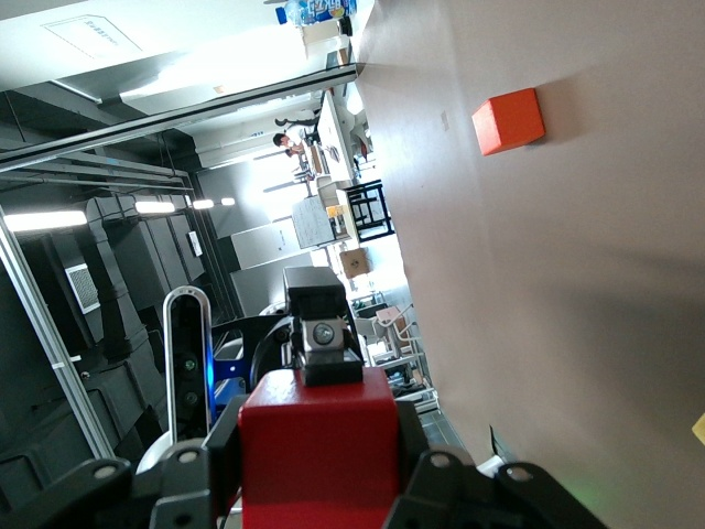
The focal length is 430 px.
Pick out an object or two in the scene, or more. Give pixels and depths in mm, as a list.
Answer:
- red block (317,446): 132 mm

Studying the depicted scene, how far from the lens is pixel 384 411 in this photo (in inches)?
5.24

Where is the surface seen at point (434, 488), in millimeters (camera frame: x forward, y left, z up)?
(102, -19, -53)

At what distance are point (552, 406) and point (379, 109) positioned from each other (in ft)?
2.786

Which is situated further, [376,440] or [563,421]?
[563,421]

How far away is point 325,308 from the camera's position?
170mm

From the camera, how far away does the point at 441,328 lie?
1113 mm

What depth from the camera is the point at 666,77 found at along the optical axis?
274mm

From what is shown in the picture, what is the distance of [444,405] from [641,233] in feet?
3.781

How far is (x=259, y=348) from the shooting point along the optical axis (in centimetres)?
24.9

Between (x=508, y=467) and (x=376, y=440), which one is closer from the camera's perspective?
(x=508, y=467)

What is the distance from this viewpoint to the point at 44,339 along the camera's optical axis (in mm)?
1334

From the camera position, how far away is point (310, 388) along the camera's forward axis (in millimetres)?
148

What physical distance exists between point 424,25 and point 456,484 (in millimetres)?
698

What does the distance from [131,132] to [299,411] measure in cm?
131.3

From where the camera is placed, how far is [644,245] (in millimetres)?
331

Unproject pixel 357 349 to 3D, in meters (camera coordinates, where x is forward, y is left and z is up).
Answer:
(0.176, -0.001, -0.035)

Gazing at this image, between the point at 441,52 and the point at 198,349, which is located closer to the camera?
the point at 198,349
